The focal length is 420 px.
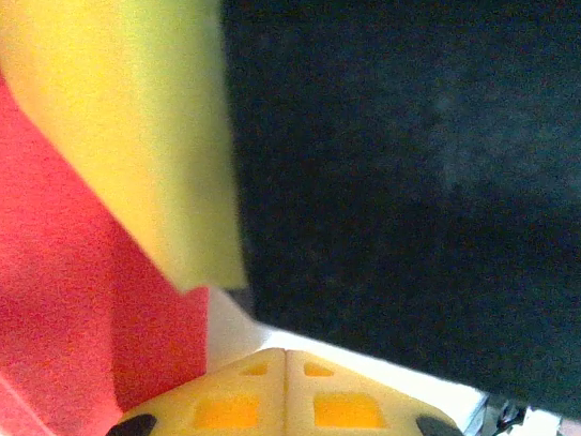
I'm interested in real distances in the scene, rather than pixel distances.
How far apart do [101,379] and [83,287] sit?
0.055 feet

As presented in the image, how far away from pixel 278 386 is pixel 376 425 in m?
0.02

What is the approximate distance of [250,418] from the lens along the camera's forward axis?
0.07 meters

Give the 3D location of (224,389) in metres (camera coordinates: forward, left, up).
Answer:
(0.073, 0.012, -0.030)

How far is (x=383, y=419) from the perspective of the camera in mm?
65

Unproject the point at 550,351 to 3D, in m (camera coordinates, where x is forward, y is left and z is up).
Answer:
(0.032, -0.020, -0.010)

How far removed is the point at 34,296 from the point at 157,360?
24 millimetres

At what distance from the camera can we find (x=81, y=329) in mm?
61

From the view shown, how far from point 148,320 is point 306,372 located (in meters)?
0.03

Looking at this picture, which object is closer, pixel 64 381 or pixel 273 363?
pixel 64 381

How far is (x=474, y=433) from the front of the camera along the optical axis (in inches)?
11.27

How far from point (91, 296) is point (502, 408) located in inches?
12.55

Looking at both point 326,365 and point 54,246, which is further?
point 326,365

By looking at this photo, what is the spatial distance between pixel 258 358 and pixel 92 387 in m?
0.03

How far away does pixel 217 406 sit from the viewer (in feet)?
0.24

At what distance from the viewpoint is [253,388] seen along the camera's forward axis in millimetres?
73

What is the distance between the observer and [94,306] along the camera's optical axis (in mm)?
61

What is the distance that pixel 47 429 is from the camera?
0.06 meters

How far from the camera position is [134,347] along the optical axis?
6.8 cm

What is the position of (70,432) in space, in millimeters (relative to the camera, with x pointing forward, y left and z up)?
(65, 35, -34)
